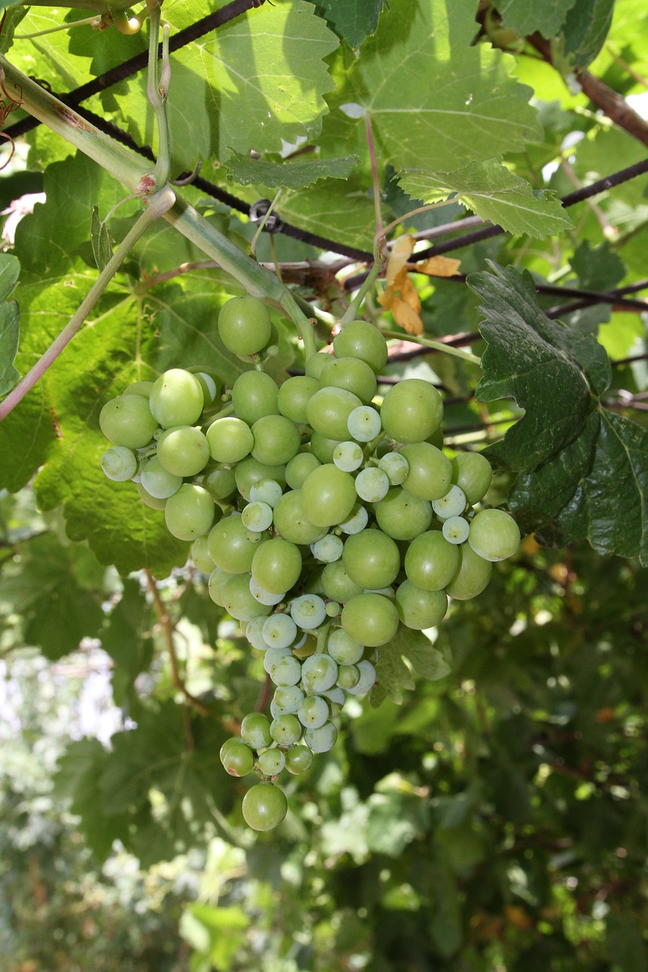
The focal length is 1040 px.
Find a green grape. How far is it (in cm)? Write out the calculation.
Pixel: (244, 326)
Endpoints: (238, 298), (250, 354)
Span in pixels = √((250 - 238)² + (354 - 298)²) = 57 px
Physical span ≈ 2.0 cm
Depth = focal length · physical span / span in pixels = 1040 · 2.0 / 57 = 36.5 cm
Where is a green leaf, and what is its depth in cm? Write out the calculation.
Pixel: (491, 197)
Endpoints: (400, 172), (569, 219)
Span in pixels = √((569 - 400)² + (219 - 172)²) = 175 px
Physical span ≈ 6.8 cm
Depth = focal length · physical span / span in pixels = 1040 · 6.8 / 175 = 40.4 cm
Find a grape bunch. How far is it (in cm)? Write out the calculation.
Pixel: (309, 522)
Endpoints: (255, 301), (333, 743)
Span in pixels = √((333 - 255)² + (743 - 301)²) = 449 px
Physical span ≈ 15.1 cm
Depth = focal length · physical span / span in pixels = 1040 · 15.1 / 449 = 35.0 cm
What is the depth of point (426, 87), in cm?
49.9
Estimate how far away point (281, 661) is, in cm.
35.3
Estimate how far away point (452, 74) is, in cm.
49.5
